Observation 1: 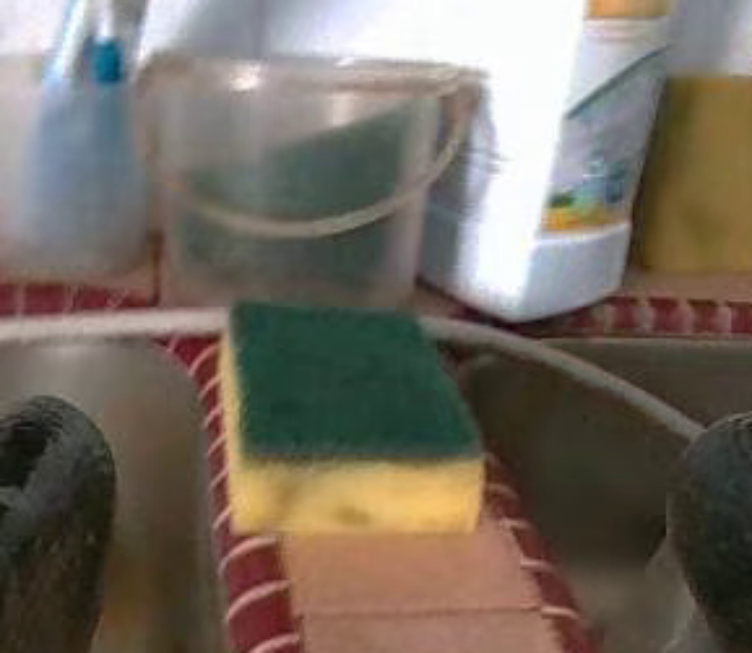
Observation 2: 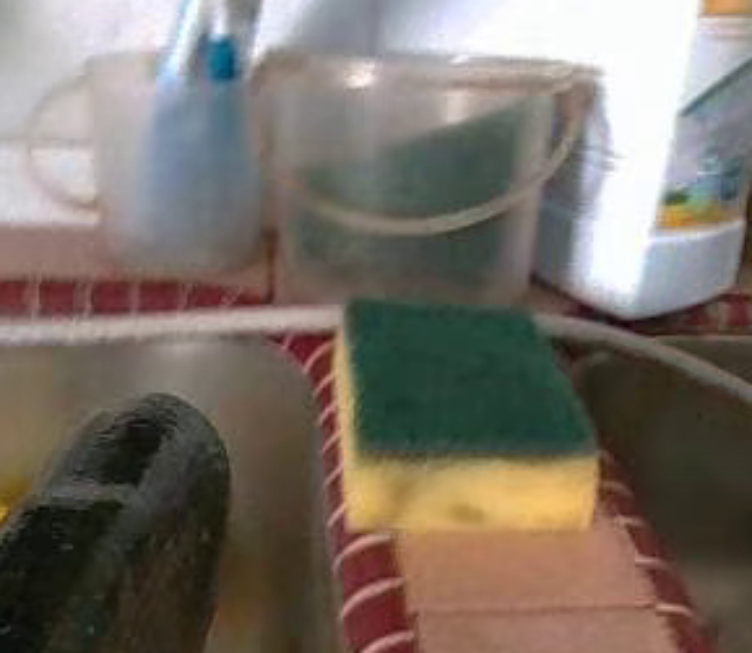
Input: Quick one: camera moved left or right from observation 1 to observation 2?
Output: Left.
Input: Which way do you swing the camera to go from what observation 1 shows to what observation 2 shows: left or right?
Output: Left.
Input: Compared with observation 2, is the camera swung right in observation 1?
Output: Yes.
